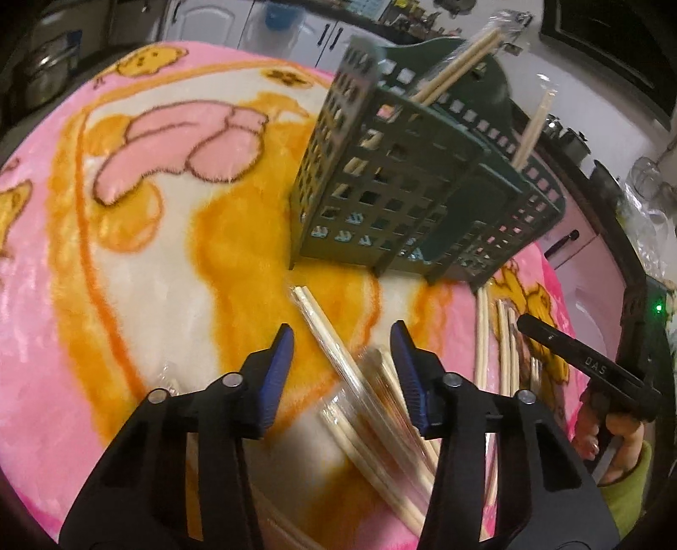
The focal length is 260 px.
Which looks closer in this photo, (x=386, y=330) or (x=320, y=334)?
(x=320, y=334)

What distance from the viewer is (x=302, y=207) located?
14.1 centimetres

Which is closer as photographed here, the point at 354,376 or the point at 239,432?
the point at 239,432

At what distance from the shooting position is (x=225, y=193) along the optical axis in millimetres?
159

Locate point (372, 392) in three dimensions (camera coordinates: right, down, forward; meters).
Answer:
(0.018, 0.065, 0.126)

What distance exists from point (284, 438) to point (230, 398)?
1.96 inches

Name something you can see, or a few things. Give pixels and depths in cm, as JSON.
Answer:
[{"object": "dark green slotted utensil caddy", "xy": [394, 191], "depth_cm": 11.6}]

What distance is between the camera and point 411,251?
0.159 meters

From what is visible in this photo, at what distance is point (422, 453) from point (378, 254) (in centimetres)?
12.4

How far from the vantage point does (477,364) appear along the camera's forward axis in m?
0.167

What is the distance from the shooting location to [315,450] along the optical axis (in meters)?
0.101

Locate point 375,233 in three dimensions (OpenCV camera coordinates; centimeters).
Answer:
(2.0, -2.0, 14.1)

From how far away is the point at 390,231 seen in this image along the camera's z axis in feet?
0.464

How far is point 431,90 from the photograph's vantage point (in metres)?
0.123

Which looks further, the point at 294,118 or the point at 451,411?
the point at 294,118

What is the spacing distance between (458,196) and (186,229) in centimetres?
15.7

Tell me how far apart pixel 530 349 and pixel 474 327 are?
104 mm

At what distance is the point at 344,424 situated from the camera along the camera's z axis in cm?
11.3
